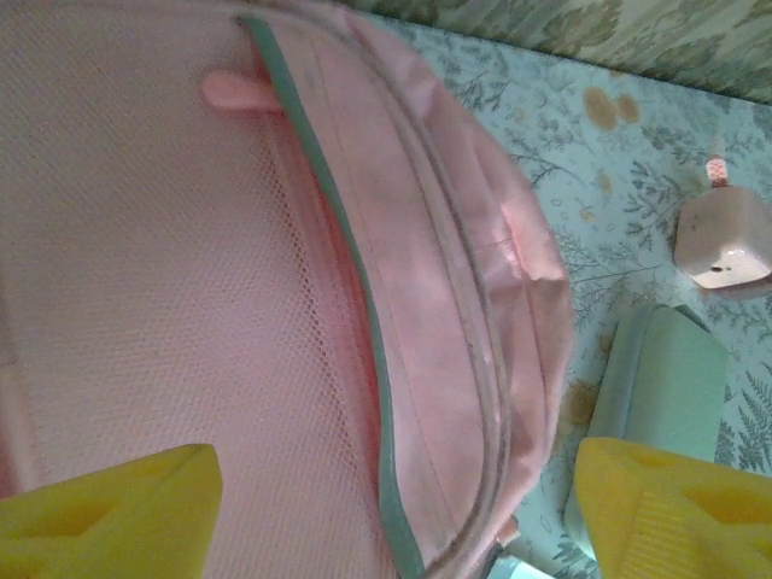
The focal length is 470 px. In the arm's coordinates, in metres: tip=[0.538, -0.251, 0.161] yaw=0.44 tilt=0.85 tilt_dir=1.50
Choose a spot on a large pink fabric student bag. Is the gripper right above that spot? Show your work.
Large pink fabric student bag: pixel (274, 256)
Going straight down, the gripper lands at: (247, 437)
Offset right in the image ≈ -0.010 m, ignoring height (the point only appears right of the landing spot because of the viewpoint)
Offset up in the image ≈ 0.063 m
Image right, in the arm's axes = (cos(yaw), sin(yaw)) = (cos(0.44), sin(0.44)) = (0.905, 0.426)
Image up, in the arm's axes = (-sin(yaw), cos(yaw)) = (-0.426, 0.905)
Move = offset right × image right + offset up × image up = -0.010 × (0.905, 0.426) + 0.063 × (-0.426, 0.905) = (-0.036, 0.053) m
New position = tip + move = (0.538, -0.251) + (-0.036, 0.053) = (0.502, -0.198) m
Distance to move = √((-0.036)² + 0.053²) = 0.064 m
Lined up (within 0.02 m)? 0.064 ≥ 0.02, so no
